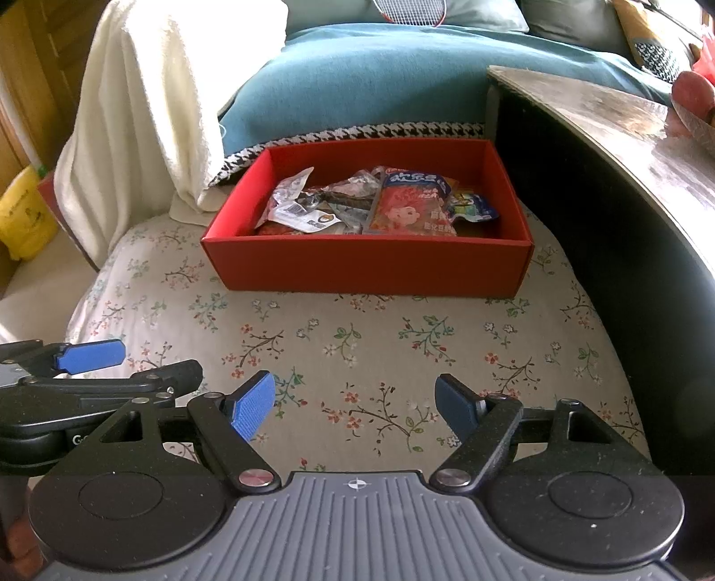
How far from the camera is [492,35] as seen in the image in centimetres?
51.0

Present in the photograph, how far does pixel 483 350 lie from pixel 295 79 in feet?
1.218

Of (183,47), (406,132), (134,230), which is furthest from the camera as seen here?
(134,230)

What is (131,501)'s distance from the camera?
41 mm

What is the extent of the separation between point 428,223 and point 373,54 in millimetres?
265

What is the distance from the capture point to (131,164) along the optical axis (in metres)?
0.373

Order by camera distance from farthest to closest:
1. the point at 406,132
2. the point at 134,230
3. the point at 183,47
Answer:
the point at 134,230 > the point at 406,132 > the point at 183,47

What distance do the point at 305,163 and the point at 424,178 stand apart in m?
0.159

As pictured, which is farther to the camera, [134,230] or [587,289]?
[134,230]

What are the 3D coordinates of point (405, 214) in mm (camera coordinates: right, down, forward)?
(43, -78, 289)

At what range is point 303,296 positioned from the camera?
0.312m

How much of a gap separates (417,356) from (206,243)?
20.7 centimetres

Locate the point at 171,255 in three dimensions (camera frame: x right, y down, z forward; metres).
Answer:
(-0.234, -0.058, 0.374)

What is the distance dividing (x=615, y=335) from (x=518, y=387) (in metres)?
0.111

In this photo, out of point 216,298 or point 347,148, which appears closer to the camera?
point 216,298

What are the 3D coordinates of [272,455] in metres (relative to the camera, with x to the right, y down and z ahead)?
(-0.063, 0.115, 0.226)

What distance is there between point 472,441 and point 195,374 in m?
0.154

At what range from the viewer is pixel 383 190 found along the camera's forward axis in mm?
323

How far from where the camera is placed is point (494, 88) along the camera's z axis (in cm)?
34.2

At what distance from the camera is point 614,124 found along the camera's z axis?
22.3cm

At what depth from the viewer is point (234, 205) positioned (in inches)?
12.70

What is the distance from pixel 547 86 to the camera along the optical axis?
28.2cm
